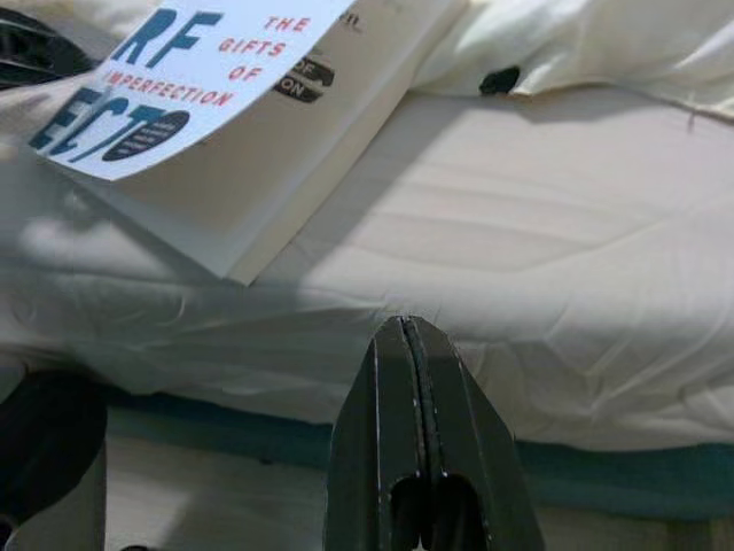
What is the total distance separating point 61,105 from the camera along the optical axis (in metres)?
0.22

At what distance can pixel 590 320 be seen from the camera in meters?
0.20

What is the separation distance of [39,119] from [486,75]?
21.7cm

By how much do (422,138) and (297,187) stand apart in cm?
7.2

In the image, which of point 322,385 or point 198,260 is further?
point 322,385

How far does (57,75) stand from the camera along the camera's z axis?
23.1 centimetres

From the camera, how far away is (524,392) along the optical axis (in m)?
0.23

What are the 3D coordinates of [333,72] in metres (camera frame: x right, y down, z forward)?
(-0.016, -0.090, 0.216)

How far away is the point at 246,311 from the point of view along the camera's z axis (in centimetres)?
20.8

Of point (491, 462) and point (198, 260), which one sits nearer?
point (491, 462)

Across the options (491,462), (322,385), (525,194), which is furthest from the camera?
(322,385)

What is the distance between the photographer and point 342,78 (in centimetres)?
21.6

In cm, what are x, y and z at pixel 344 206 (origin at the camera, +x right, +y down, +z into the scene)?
(-1.1, -2.9, 21.7)

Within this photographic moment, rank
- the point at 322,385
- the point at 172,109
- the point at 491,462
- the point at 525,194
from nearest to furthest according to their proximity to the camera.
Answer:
the point at 491,462 → the point at 172,109 → the point at 525,194 → the point at 322,385

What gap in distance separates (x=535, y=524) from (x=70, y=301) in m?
0.24

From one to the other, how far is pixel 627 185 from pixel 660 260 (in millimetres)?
39

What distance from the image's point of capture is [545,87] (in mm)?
227

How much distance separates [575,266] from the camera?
0.20 metres

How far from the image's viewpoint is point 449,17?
0.22 meters

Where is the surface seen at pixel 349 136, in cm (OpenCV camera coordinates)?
(-0.9, -6.1, 21.4)

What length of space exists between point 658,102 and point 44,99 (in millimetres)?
307

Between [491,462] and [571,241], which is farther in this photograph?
[571,241]

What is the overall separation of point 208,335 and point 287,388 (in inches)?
2.32
